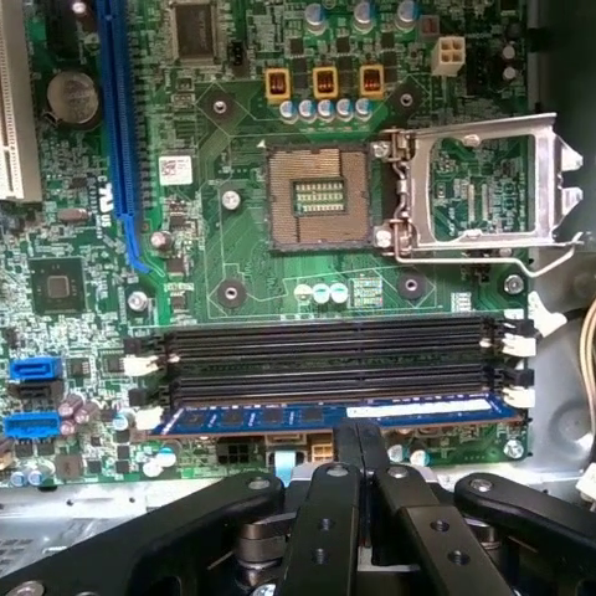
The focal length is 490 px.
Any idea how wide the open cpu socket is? 1.5 in
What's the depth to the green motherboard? 7.9 in
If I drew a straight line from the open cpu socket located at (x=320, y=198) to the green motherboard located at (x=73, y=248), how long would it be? 4.1 in
